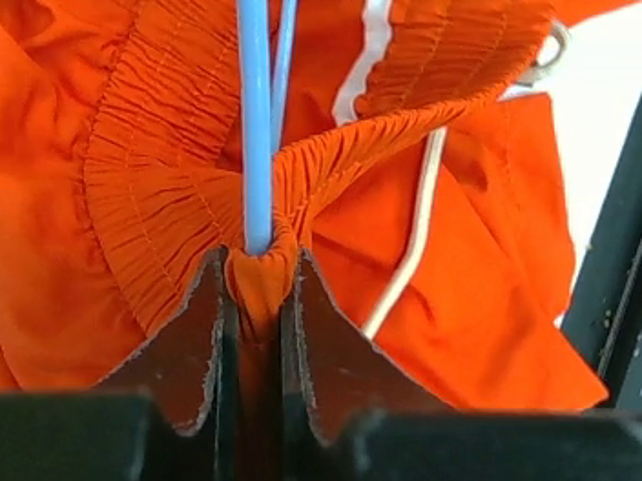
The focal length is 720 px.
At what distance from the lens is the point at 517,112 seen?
0.276m

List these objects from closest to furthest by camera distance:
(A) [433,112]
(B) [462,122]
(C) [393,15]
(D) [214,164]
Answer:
(A) [433,112] → (C) [393,15] → (D) [214,164] → (B) [462,122]

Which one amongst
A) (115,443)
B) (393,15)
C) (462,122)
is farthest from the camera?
(462,122)

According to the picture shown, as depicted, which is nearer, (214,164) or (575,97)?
(214,164)

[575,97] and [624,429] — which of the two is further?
[575,97]

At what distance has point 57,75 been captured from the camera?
0.224 meters

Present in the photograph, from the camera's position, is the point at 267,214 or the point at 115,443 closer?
the point at 115,443

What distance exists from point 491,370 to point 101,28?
0.177 metres

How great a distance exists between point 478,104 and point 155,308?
0.342ft

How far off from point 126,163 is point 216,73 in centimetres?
4.5

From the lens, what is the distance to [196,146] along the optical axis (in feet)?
0.788

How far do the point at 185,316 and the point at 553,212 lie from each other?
20.5 centimetres

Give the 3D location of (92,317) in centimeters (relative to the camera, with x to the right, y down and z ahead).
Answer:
(-6.6, 2.2, 20.4)

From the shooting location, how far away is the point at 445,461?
0.112ft

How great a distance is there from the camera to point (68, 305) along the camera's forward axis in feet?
0.673

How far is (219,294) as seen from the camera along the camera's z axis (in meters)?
0.117

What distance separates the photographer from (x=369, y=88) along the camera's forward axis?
224 millimetres

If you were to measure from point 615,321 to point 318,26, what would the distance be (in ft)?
0.551

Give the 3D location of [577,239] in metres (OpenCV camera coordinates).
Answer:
(0.101, -0.001, 0.291)

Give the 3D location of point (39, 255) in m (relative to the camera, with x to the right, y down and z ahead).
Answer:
(-0.083, 0.005, 0.206)

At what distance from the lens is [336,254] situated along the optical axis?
0.253 meters

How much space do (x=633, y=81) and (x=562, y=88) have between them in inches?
1.14

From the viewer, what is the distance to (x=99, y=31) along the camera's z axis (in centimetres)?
22.8
